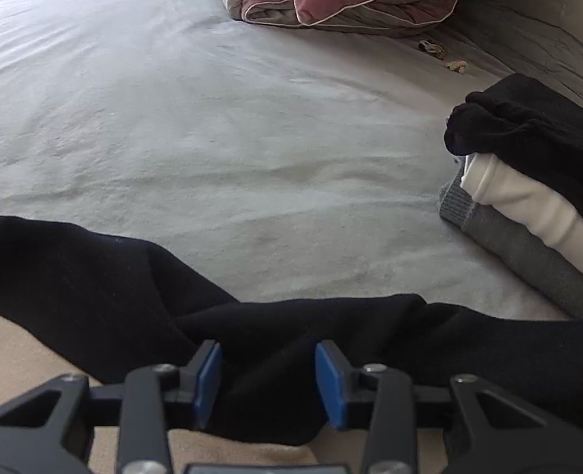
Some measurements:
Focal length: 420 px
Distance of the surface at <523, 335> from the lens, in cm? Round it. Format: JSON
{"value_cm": 17}

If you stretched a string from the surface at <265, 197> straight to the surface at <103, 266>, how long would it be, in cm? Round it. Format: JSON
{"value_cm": 13}

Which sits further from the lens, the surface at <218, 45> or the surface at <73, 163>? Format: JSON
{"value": "surface at <218, 45>"}

